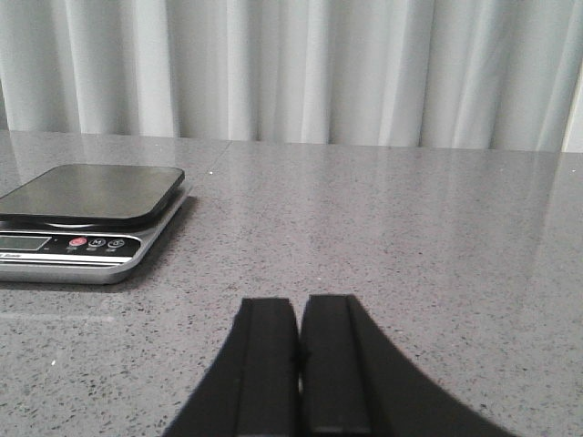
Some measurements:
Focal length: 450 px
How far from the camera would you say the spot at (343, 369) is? Roughly 8.3 cm.
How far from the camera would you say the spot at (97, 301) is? Roughly 30.8 cm.
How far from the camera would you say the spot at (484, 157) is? Roughly 72.3 cm.
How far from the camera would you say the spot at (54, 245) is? Roughly 33.8 cm.
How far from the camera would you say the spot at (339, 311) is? Roughly 10.3 cm.
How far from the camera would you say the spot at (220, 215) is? Roughly 45.8 cm.
